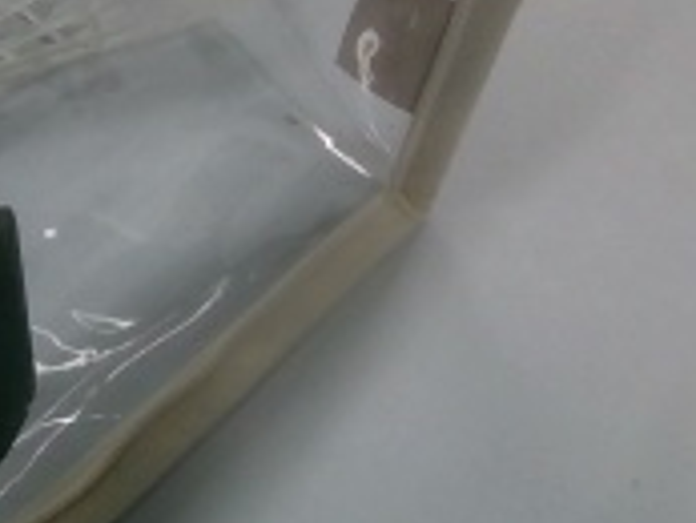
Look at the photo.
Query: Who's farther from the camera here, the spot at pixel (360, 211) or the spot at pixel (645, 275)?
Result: For the spot at pixel (360, 211) versus the spot at pixel (645, 275), the deeper object is the spot at pixel (645, 275).
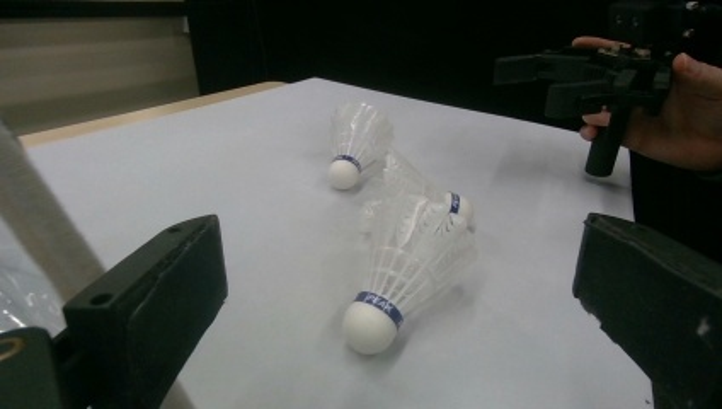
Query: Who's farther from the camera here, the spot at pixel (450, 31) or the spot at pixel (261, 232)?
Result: For the spot at pixel (450, 31) versus the spot at pixel (261, 232), the deeper object is the spot at pixel (450, 31).
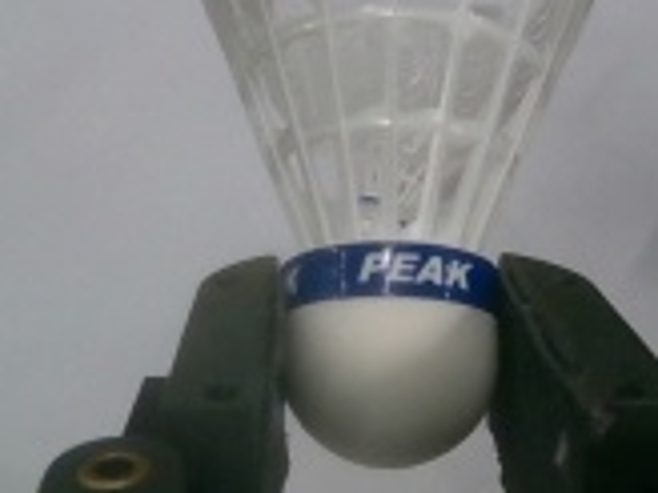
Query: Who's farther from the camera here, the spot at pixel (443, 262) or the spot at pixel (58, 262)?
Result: For the spot at pixel (443, 262) versus the spot at pixel (58, 262), the deeper object is the spot at pixel (58, 262).
